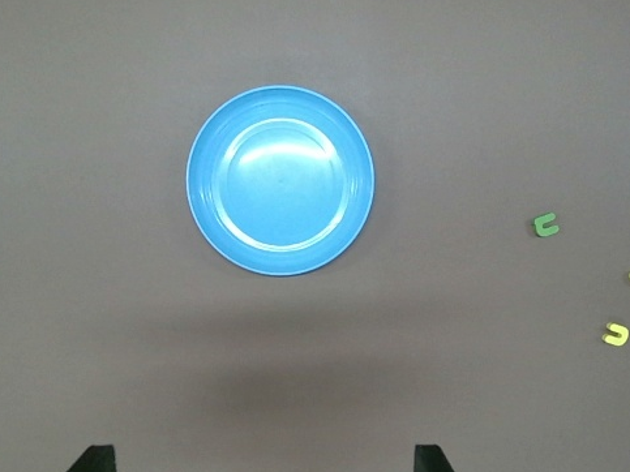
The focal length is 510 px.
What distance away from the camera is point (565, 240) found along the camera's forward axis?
0.573m

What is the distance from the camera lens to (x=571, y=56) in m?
0.557

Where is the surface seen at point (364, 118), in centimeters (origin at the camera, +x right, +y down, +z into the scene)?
(5.3, -12.7, 55.5)

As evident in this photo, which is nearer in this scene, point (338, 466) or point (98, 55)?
point (98, 55)

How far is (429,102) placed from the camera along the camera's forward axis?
1.825 feet

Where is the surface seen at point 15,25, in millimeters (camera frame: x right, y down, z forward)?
(-318, -223, 534)

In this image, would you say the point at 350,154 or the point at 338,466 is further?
the point at 338,466

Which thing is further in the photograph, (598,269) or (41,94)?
(598,269)

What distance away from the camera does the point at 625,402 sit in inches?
23.25

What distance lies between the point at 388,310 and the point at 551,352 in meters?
0.197

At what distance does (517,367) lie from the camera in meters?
0.582

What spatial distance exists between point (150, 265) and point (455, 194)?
0.348 meters

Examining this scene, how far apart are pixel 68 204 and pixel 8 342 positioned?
0.579ft

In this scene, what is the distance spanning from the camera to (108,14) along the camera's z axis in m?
0.537

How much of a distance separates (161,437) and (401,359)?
29.5 cm

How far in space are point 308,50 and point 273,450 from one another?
45.3 cm

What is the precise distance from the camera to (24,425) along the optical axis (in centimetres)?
56.7

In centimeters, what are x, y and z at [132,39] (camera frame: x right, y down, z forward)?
(-19.4, -20.8, 54.0)

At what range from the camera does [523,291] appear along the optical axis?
0.576m

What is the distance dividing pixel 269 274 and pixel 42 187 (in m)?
0.268

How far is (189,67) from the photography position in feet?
1.785
